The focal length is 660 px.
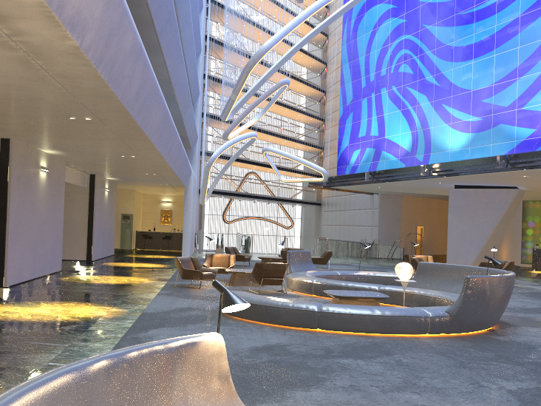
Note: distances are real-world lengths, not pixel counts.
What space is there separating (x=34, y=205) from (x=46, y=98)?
765cm

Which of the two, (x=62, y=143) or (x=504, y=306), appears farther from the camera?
(x=62, y=143)

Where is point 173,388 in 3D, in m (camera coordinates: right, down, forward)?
(-0.53, 1.01, 3.51)

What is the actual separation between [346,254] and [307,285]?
1459 inches

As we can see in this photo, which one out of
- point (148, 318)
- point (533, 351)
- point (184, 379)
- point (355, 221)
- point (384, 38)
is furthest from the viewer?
point (355, 221)

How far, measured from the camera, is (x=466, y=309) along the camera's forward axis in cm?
1064

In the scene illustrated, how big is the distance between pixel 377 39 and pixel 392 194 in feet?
41.0

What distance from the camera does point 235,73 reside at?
24.9 m

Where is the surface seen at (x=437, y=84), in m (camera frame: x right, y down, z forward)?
(8.07, -5.71, 32.47)

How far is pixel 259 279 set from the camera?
52.6ft

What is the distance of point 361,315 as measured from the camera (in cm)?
1028

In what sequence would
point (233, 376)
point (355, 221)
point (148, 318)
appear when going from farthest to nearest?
1. point (355, 221)
2. point (148, 318)
3. point (233, 376)

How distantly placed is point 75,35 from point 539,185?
28678 mm

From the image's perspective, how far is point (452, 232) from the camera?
33621 millimetres

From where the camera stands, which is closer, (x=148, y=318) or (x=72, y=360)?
(x=72, y=360)

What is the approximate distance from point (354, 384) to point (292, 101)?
49.3 m

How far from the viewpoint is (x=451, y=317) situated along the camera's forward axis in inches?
416

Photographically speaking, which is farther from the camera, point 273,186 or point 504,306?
point 273,186

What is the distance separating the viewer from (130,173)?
2464 cm

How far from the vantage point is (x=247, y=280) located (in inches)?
698

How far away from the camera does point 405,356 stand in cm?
870

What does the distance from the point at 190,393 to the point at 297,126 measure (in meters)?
53.1

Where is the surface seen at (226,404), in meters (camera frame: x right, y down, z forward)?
(-0.26, 1.19, 3.83)
